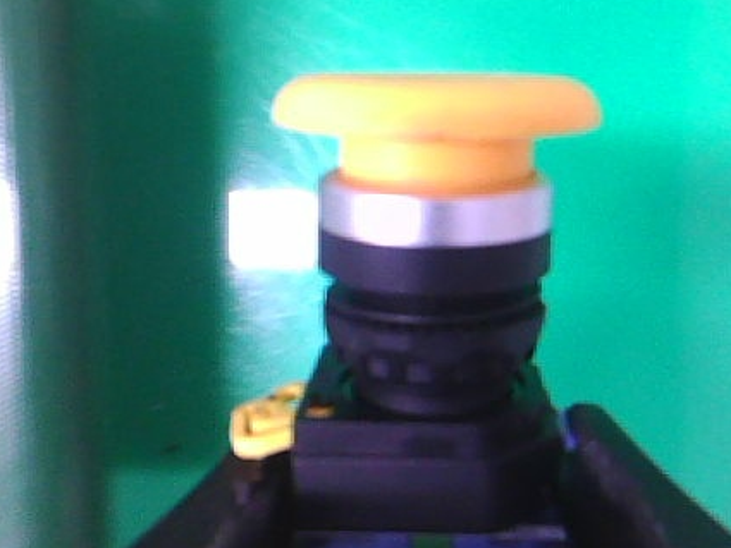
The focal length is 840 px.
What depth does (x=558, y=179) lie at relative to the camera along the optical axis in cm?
21.2

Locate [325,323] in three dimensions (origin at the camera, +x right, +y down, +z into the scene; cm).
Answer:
(-0.5, 0.6, 10.1)

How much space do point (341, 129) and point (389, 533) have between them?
0.044 meters

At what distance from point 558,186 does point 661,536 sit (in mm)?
144

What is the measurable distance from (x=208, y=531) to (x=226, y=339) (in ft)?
0.438

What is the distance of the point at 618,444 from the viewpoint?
95mm

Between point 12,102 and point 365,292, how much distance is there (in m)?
0.084

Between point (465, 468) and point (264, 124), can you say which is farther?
point (264, 124)

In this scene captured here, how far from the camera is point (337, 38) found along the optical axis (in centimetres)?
21.3

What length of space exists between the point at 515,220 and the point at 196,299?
0.137 metres

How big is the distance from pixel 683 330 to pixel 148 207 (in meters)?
0.138

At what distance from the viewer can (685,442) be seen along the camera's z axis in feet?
0.700

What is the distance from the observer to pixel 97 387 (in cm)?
15.8

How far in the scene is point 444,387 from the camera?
3.69 inches

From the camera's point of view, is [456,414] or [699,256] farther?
[699,256]

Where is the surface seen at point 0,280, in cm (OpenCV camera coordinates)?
(-6.1, 0.1, 14.9)

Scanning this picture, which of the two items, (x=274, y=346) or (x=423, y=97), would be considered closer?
(x=423, y=97)

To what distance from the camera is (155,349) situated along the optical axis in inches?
8.49

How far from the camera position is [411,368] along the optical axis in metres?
0.093

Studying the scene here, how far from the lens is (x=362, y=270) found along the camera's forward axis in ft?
0.308

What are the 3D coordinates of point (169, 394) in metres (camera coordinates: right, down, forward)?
(-0.048, 0.030, 0.217)
